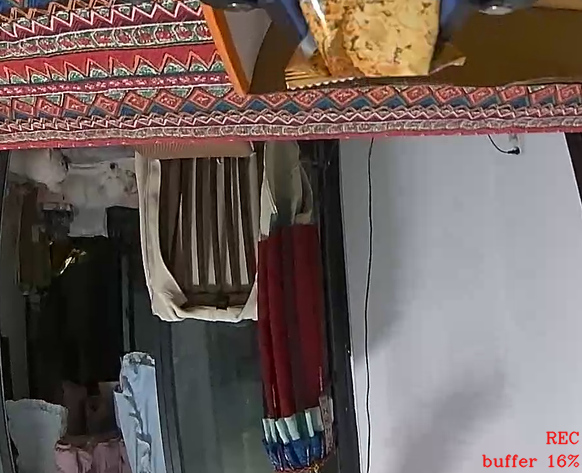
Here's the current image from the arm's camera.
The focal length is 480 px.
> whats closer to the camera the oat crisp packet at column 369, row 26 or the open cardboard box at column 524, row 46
The oat crisp packet
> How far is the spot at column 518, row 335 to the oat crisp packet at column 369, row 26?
173 centimeters
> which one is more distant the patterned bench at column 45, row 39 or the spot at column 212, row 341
The spot at column 212, row 341
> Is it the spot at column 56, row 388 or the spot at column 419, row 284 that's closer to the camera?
The spot at column 419, row 284
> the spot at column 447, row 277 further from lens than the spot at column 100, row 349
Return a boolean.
False
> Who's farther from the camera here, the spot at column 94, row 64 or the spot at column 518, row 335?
The spot at column 518, row 335
